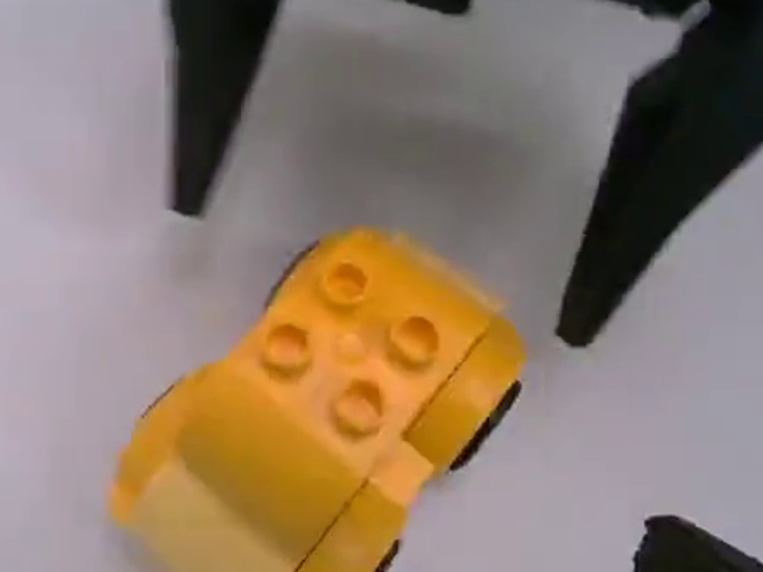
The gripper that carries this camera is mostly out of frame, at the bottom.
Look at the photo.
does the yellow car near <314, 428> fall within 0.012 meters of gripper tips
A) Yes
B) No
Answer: B
